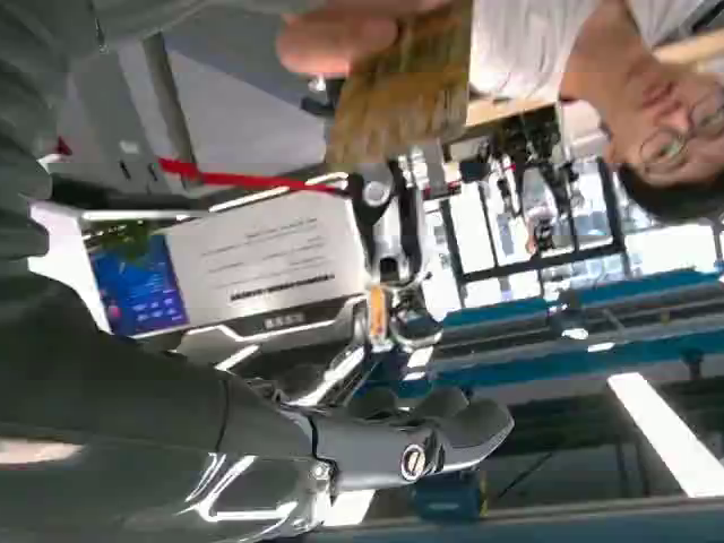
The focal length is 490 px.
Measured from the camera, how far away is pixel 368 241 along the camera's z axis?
1.779 metres

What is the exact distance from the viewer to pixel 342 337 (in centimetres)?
808.4

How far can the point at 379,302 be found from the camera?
2004 millimetres

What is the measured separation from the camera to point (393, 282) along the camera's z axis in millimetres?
1780

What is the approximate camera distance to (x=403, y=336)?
78.41 inches

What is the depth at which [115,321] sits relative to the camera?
30.526 ft

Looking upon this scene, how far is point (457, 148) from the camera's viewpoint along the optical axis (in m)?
5.006

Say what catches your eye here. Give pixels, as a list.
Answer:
- card (404, 85)
